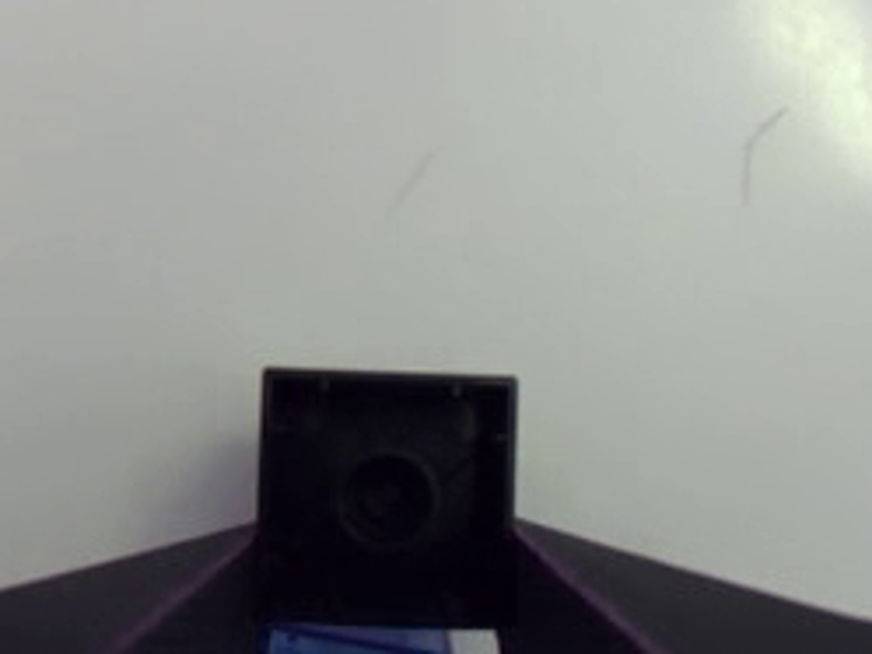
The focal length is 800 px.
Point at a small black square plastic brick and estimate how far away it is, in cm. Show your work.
Location: (386, 445)
Endpoints: (262, 494), (510, 504)
Apparent size = √((510 − 262)² + (504 − 494)²) = 248 px
Physical size ≈ 3.3 cm
Depth = focal length × physical size / apparent size = 800 × 3.3 / 248 = 10.6 cm
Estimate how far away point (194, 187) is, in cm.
13.4
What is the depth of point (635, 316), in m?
0.130
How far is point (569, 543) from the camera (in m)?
0.091
